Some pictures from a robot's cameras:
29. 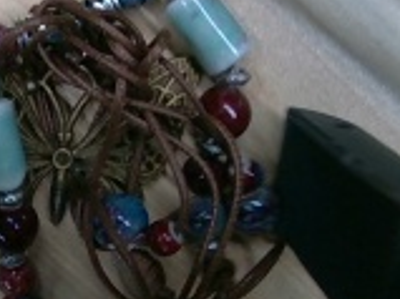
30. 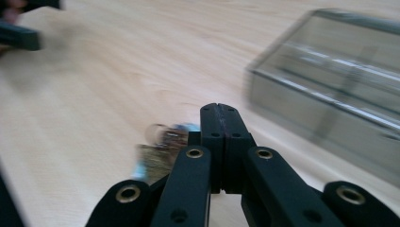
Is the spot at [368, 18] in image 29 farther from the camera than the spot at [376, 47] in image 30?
No
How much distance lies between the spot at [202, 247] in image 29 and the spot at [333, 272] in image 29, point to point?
~1.0 in
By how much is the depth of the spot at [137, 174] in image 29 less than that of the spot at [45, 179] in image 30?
2.0 in
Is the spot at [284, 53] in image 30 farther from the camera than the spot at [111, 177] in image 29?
Yes
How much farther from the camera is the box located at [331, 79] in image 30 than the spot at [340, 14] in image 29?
3.6 in
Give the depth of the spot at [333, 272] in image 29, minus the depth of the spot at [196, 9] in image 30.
-9.8 in
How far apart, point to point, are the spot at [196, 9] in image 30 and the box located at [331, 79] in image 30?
~9.1 in
